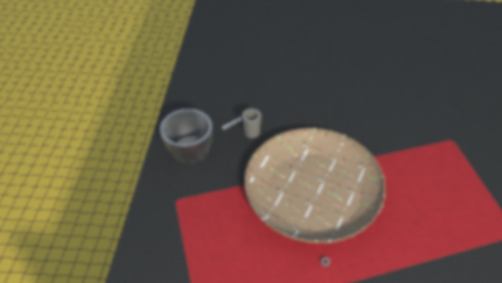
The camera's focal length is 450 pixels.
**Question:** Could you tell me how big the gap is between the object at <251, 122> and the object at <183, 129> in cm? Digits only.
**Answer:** 6.5

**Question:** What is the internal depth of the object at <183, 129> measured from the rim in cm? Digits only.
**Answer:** 6.0

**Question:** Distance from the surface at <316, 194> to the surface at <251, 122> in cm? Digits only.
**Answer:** 18.9

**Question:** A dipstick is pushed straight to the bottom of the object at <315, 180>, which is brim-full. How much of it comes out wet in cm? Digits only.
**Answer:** 3.0

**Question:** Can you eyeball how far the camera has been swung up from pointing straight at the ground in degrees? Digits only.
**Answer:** 41

